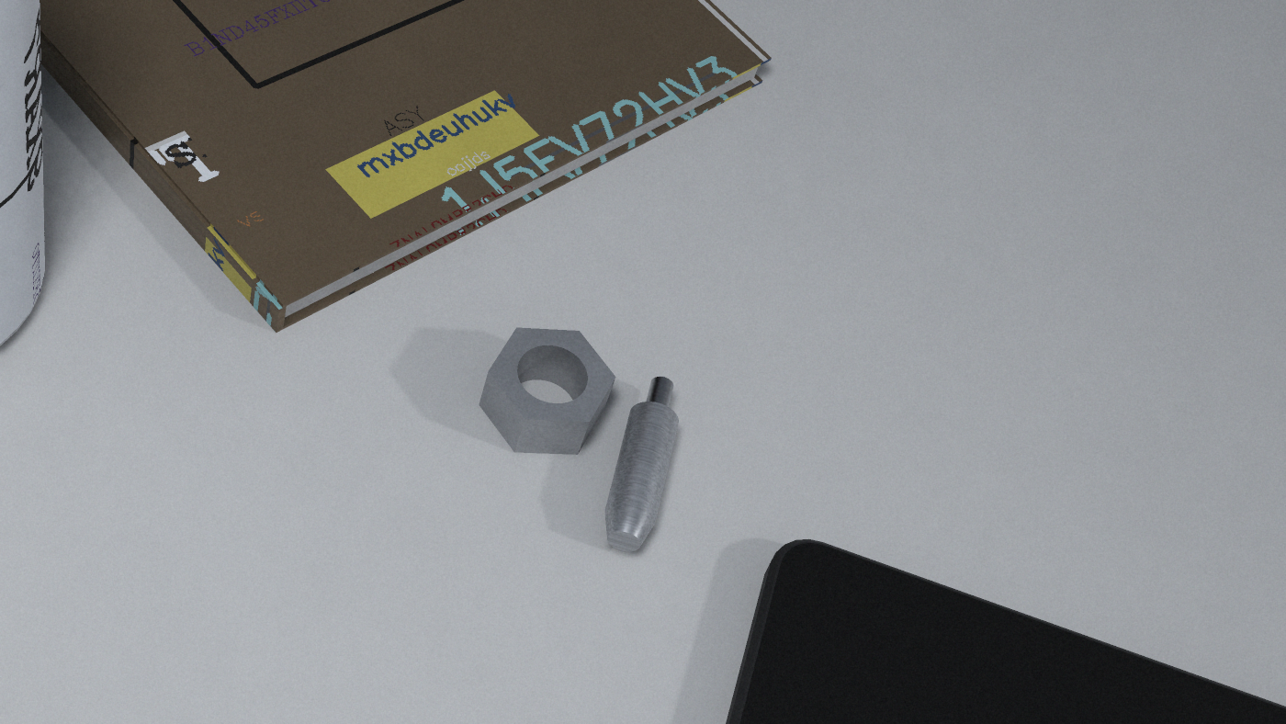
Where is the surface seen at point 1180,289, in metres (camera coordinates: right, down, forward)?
(0.145, -0.019, 0.524)

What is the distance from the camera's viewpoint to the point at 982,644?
43.0 centimetres

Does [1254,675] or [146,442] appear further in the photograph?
[1254,675]

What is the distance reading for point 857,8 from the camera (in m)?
0.563

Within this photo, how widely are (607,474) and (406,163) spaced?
9.4 cm

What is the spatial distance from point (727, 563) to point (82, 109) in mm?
192

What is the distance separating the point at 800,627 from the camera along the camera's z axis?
42.2cm

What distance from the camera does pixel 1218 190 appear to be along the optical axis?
1.809ft

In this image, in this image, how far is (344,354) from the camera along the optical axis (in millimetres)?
448

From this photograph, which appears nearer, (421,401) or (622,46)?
(421,401)

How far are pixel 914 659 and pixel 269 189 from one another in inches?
7.28

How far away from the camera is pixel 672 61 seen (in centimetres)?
51.7

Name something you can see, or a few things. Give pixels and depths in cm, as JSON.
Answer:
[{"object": "nut", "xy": [554, 366], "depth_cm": 45.2}]

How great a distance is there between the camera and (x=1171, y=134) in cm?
56.1

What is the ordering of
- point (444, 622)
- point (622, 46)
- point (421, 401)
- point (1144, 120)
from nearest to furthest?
point (444, 622) → point (421, 401) → point (622, 46) → point (1144, 120)

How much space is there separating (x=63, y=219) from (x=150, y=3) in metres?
0.067

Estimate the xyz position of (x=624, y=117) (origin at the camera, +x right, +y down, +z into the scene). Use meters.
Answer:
(-0.005, -0.063, 0.501)

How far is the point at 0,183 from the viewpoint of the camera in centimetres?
38.4
